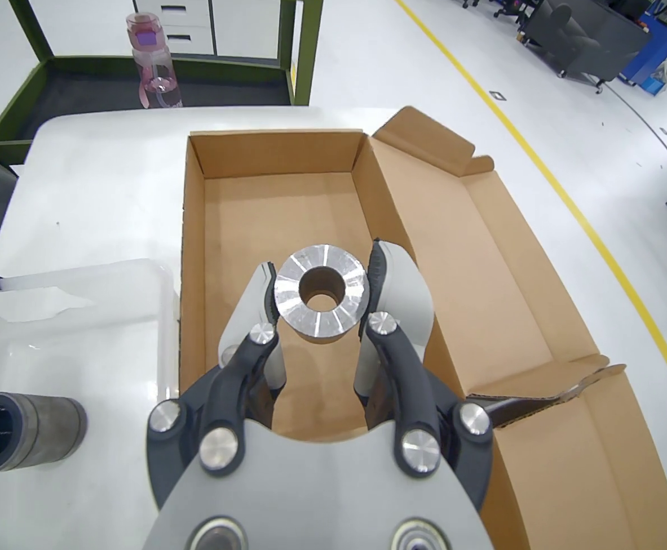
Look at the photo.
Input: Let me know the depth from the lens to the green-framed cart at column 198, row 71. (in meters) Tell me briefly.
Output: Roughly 0.698 meters from the viewpoint.
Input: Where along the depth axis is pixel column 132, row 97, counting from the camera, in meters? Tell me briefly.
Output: Close to 0.653 meters.
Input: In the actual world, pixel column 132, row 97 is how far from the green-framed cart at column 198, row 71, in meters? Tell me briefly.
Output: Somewhere around 0.187 meters.
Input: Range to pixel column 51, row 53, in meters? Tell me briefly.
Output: I'd estimate 0.605 meters.
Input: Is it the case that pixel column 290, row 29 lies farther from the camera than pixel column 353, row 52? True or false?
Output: false
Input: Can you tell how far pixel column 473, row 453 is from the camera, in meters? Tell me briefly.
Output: 0.064 meters or so.
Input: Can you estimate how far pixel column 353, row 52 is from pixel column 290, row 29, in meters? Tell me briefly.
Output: Close to 1.488 meters.
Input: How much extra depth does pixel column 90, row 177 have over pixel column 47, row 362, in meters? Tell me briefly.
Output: Pixel column 90, row 177 is farther by 0.090 meters.
